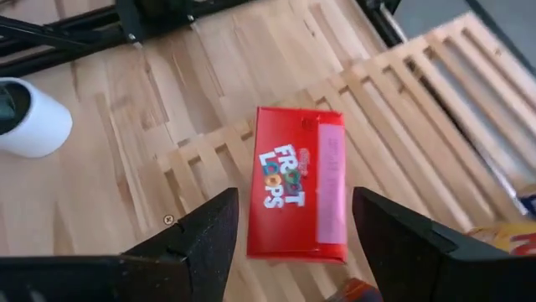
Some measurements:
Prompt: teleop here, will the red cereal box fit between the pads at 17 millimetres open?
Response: no

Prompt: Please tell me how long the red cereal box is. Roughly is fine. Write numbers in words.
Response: sixty-seven millimetres

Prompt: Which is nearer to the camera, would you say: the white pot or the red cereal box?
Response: the red cereal box

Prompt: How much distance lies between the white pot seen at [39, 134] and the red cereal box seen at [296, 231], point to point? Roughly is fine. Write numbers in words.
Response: four hundred forty-five millimetres

